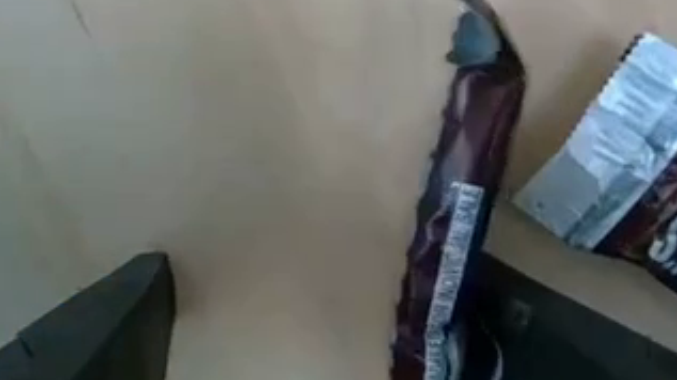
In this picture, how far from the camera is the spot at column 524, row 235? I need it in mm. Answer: The camera is 100 mm from the spot at column 524, row 235.
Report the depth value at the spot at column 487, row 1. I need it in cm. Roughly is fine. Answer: It's 9 cm away.
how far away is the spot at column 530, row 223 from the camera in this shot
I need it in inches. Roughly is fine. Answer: The camera is 4 in from the spot at column 530, row 223.
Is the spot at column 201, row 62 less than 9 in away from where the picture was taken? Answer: Yes.
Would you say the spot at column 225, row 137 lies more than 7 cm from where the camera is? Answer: Yes.
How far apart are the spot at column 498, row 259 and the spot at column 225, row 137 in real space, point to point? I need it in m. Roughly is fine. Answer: Somewhere around 0.04 m.
